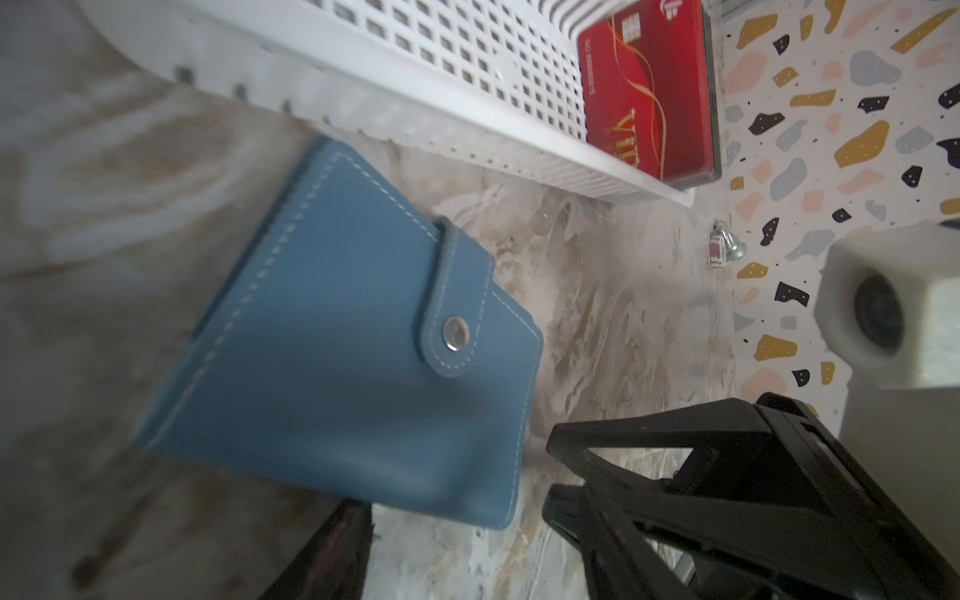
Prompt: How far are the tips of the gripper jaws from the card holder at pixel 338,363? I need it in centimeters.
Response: 5.3 centimeters

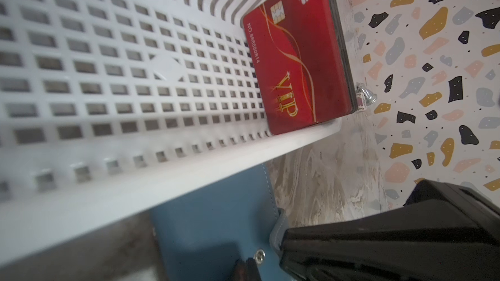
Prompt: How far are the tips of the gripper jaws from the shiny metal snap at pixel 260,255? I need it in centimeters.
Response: 1.8 centimeters

